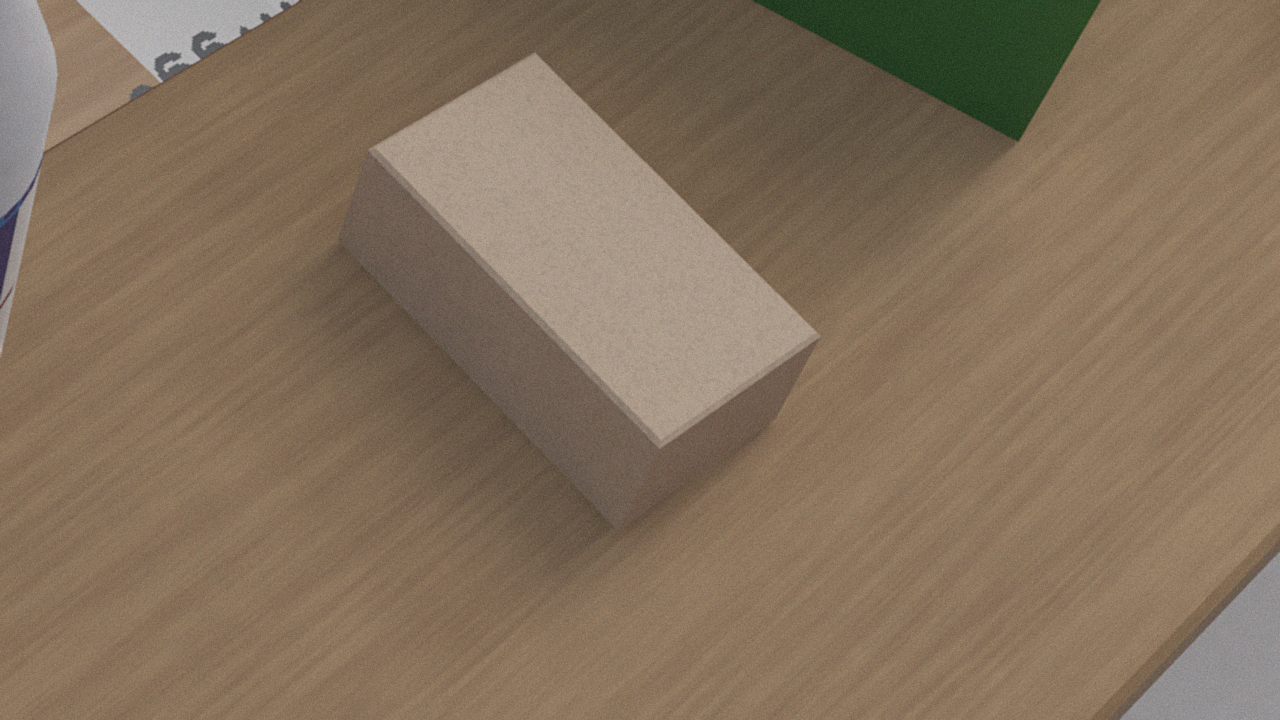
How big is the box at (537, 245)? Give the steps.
Physical size ~ 7.4 cm
Edges: (418, 121), (733, 448)
Size in pixels = sqrt((733 - 418)**2 + (448 - 121)**2) = 454 px
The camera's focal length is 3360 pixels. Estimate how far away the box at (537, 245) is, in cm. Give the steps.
Depth = focal length * physical size / size in pixels = 3360 * 7.4 / 454 = 54.8 cm
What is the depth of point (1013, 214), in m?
0.60
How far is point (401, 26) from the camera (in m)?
0.59
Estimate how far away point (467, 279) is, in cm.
53.5
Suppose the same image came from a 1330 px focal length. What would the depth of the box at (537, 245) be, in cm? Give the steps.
Depth = focal length * physical size / size in pixels = 1330 * 7.4 / 454 = 21.7 cm
